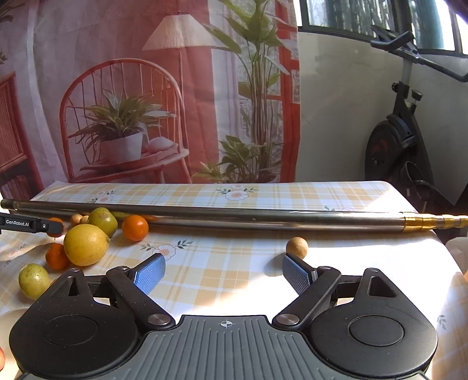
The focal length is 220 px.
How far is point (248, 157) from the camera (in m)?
0.84
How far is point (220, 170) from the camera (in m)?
0.83
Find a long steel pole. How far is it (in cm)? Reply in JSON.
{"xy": [234, 218], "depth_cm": 27.8}
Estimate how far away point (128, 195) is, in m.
0.41
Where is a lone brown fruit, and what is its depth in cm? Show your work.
Location: (297, 247)
Opposite edges: (287, 242), (308, 251)
Apparent size = √((308 − 287)² + (251 − 242)²) = 23 px
Real size ≈ 2.5 cm
Depth = focal length × real size ÷ apparent size = 220 × 2.5 ÷ 23 = 23.9 cm
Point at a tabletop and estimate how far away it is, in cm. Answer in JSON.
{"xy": [234, 275], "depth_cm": 22.7}
